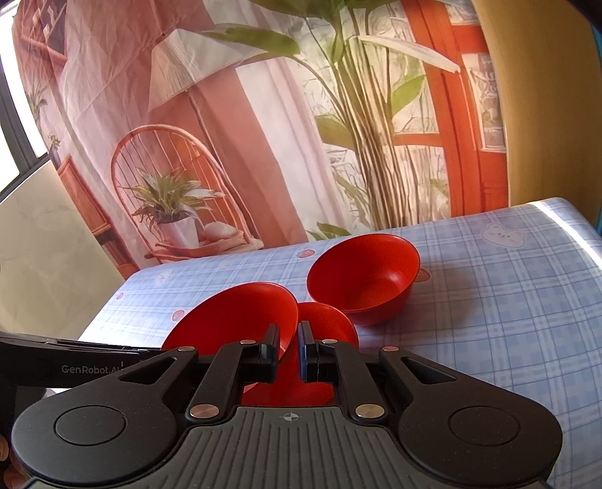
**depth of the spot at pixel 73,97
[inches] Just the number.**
20.0

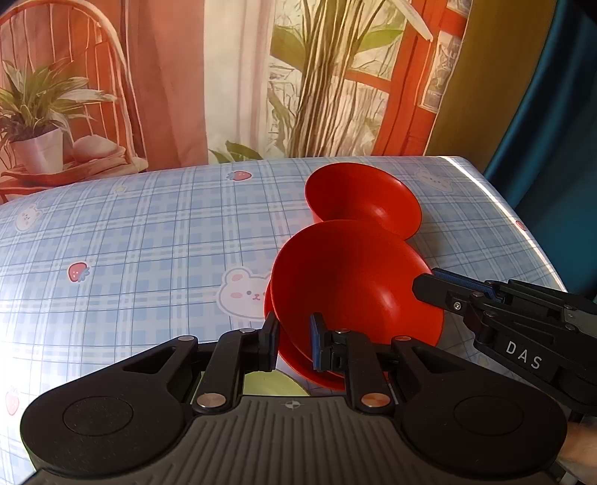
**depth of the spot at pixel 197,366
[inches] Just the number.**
3.3

